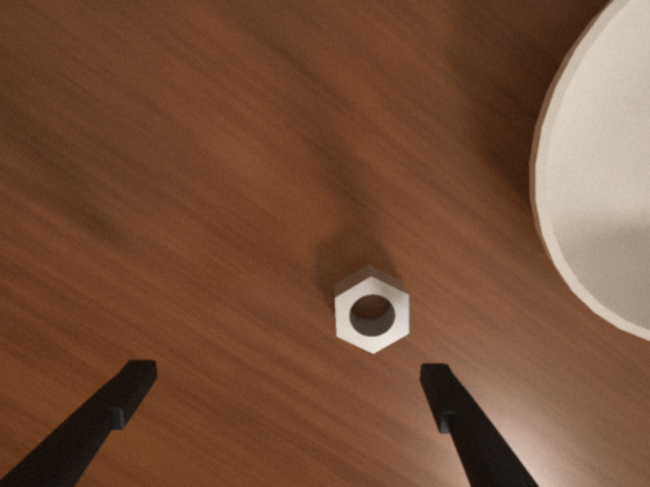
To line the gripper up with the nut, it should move 1.3 inches to the right and 0.2 inches up.
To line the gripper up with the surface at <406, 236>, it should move 1.6 inches to the right and 1.4 inches up.
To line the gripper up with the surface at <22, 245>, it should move 4.0 inches to the left and 1.3 inches up.
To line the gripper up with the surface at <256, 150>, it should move 0.5 inches to the left and 2.6 inches up.
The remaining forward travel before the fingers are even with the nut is 1.0 inches.
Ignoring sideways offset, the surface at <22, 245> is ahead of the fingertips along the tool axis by 1.3 inches.
